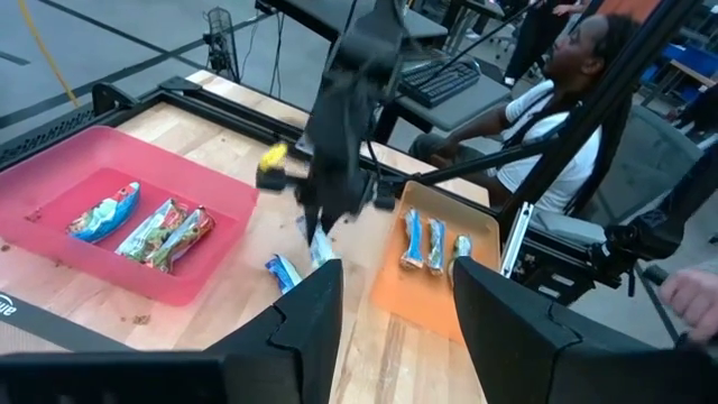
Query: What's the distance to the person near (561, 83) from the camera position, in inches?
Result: Approximately 45.4 inches.
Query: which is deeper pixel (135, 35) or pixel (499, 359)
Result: Pixel (135, 35).
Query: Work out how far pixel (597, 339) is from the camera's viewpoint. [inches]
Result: Approximately 2.3 inches.
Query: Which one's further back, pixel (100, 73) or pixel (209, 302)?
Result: Pixel (100, 73).
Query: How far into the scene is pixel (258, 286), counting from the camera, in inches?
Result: Approximately 19.1 inches.
